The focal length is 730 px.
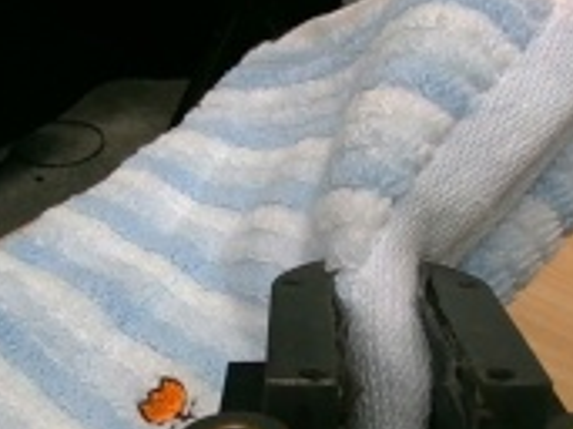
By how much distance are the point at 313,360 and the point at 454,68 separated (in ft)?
0.201

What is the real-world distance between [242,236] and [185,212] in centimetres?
2.0

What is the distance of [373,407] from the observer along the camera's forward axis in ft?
0.286

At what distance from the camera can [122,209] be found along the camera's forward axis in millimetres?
164

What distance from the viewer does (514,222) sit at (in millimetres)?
128

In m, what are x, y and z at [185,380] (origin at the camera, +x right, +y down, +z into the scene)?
(-0.016, 0.026, 0.113)

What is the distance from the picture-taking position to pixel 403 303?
95mm

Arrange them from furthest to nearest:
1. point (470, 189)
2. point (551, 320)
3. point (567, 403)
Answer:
1. point (551, 320)
2. point (567, 403)
3. point (470, 189)

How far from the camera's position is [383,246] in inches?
4.06

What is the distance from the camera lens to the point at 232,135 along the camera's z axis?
7.11 inches

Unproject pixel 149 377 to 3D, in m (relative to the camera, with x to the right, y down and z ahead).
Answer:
(-0.022, 0.026, 0.114)

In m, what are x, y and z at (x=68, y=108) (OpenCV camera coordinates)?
(-0.457, -0.219, 1.573)

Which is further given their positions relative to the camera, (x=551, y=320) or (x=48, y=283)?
(x=551, y=320)

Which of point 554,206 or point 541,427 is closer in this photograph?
point 541,427

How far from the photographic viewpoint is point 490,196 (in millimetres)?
111

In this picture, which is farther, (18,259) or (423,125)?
(18,259)

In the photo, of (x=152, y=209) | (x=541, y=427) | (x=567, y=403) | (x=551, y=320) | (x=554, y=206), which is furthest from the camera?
(x=551, y=320)

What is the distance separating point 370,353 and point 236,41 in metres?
1.473

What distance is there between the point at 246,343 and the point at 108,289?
3.2 cm

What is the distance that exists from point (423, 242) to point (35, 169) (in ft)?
5.088

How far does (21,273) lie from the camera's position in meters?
0.141

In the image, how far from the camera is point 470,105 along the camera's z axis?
116 mm
